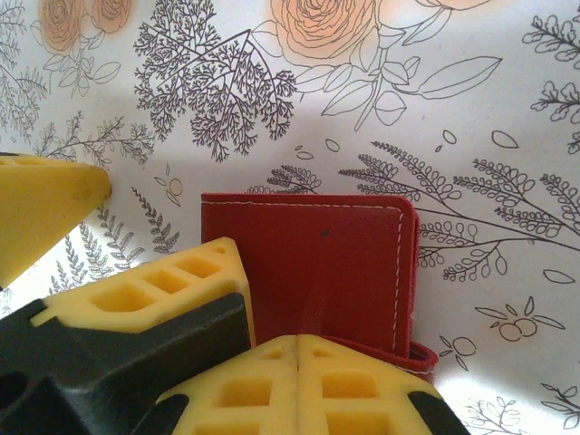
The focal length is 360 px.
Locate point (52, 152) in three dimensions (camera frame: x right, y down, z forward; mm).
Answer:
(-132, -35, 192)

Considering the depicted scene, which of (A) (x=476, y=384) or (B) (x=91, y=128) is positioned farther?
(B) (x=91, y=128)

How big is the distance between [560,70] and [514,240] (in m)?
0.042

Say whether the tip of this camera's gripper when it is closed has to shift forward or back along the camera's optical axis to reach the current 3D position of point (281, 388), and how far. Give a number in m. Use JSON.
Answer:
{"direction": "back", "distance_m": 0.028}

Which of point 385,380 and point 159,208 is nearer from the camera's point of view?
point 385,380

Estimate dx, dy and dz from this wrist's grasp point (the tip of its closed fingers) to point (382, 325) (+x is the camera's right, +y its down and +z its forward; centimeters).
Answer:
(2.4, -0.5, 0.5)

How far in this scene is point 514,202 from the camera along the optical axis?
0.091 m

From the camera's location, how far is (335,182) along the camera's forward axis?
0.114 m

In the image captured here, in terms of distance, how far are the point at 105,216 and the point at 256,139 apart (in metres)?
0.097

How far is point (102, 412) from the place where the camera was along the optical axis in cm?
5.4

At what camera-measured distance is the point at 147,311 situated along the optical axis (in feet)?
0.225

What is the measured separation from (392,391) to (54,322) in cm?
6.1

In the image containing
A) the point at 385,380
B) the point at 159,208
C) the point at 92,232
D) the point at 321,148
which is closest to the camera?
the point at 385,380

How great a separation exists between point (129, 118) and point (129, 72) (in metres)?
0.020

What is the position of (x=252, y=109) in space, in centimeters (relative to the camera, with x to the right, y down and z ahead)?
(-1.4, -3.9, 12.7)

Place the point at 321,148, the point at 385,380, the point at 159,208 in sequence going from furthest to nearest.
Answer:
the point at 159,208 > the point at 321,148 > the point at 385,380

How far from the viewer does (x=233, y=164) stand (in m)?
0.133

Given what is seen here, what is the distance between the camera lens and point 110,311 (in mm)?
70

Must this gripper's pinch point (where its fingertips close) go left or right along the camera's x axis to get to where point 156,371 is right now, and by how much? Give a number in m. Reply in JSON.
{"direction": "left", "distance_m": 0.024}

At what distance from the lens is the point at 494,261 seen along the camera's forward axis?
0.094 m

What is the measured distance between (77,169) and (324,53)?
0.116 metres

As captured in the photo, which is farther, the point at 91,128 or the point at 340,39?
the point at 91,128

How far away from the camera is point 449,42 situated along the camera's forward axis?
9.4 cm

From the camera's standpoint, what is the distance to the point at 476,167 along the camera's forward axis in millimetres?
94

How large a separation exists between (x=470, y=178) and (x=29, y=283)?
0.252m

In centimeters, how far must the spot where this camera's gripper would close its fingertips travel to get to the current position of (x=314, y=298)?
1.8

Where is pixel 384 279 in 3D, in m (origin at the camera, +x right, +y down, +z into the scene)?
(0.025, 0.017, 0.097)
